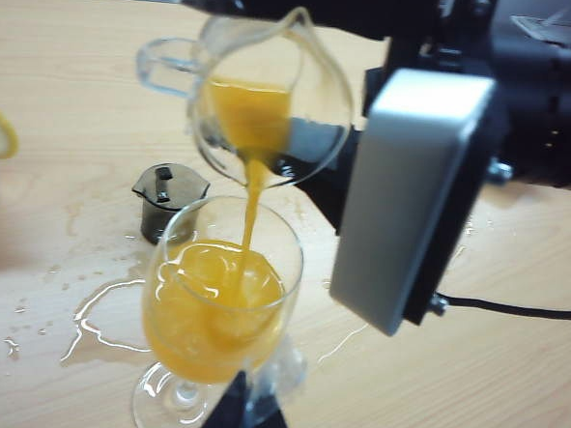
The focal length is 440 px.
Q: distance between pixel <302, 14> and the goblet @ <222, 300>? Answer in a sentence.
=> Pixel <302, 14> and the goblet @ <222, 300> sit about 14.1 cm from each other.
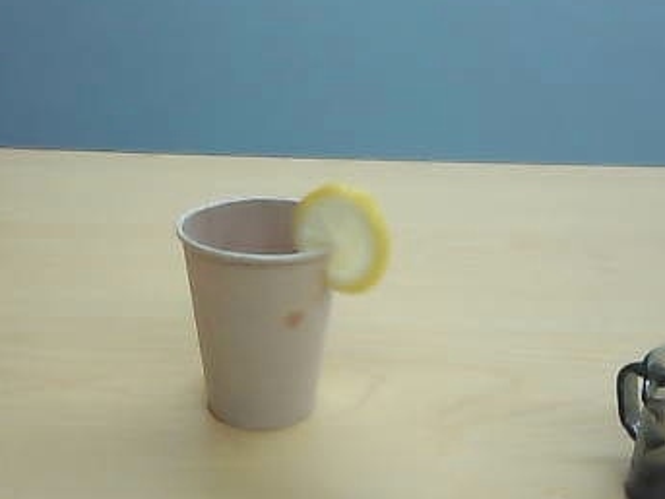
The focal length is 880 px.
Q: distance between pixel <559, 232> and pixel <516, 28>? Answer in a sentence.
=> Pixel <559, 232> and pixel <516, 28> sit about 20.0 cm from each other.
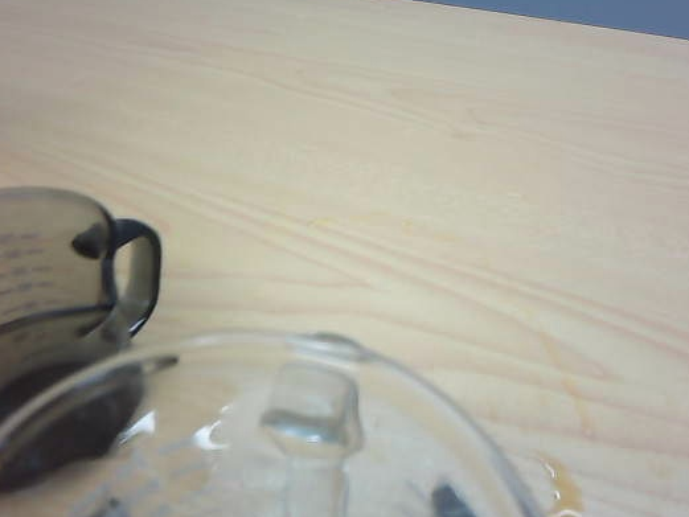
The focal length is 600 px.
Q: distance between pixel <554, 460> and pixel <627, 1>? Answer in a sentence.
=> Pixel <554, 460> and pixel <627, 1> sit about 41.7 cm from each other.
